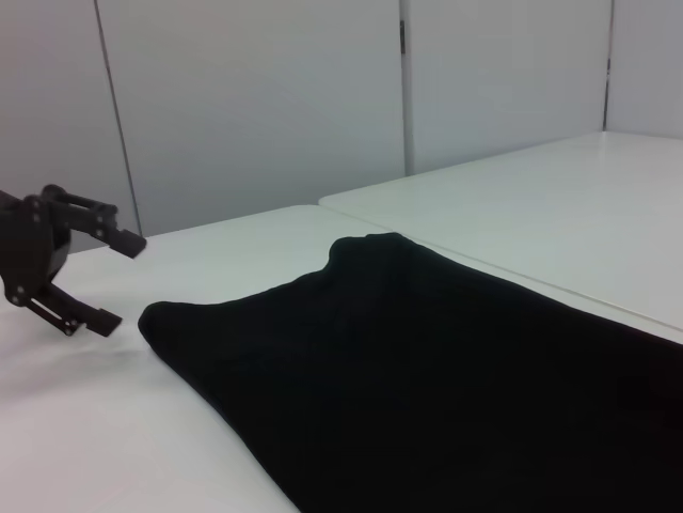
(1) What's the spatial distance between pixel 241,64 and pixel 305,446 in cm? Format: JSON
Solution: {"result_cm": 58.9}
(2) From this vantage point, how far off is pixel 560,405 in cm? Format: JSON
Solution: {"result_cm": 36.9}
(3) From where the camera is, is pixel 241,64 the more distant one compared to pixel 233,293? Format: JSON
Solution: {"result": true}
(4) Distance from camera to pixel 125,205: does it exceed 200 cm? Format: JSON
Solution: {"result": false}
(5) Report the depth value at pixel 367,326. Use cm. Format: JSON
Solution: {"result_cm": 48.0}
(6) How do pixel 655,140 and pixel 305,446 compare, which is closer to the camera? Format: JSON
Solution: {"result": "pixel 305,446"}
